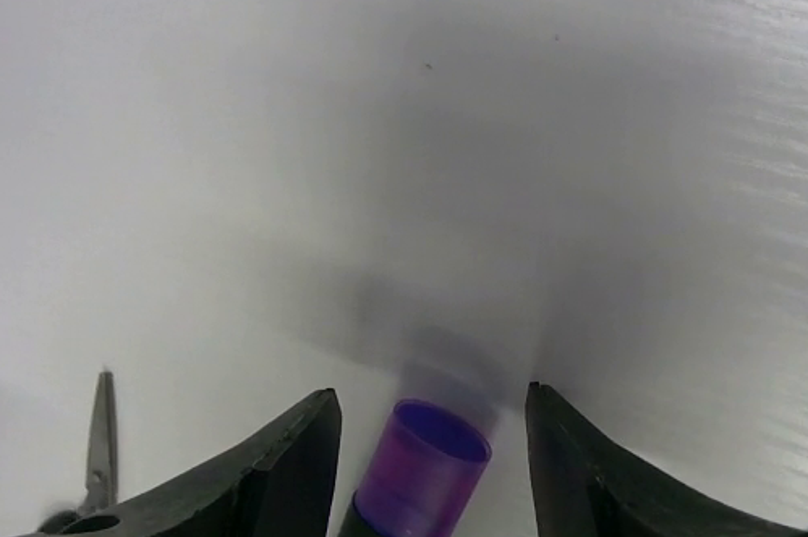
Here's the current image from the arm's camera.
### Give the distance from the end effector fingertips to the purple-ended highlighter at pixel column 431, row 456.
1.3cm.

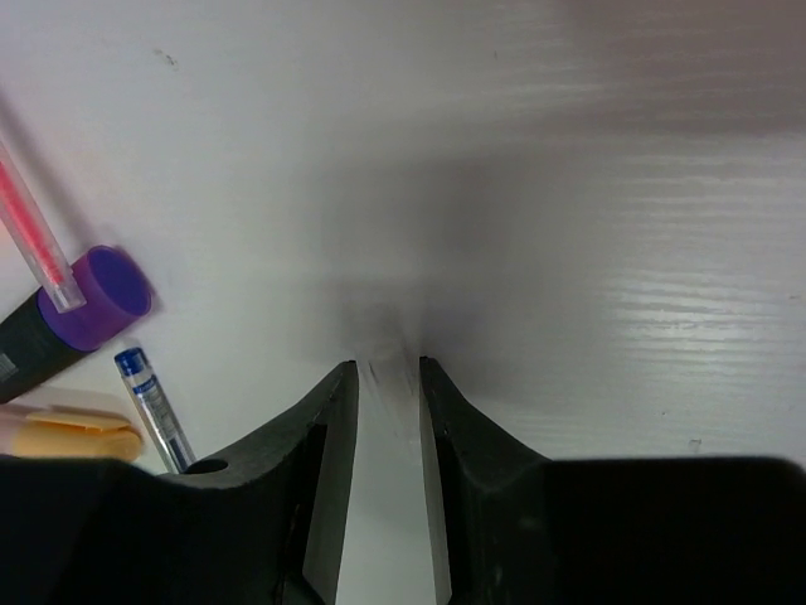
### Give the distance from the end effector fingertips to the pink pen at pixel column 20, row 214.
12.0cm.

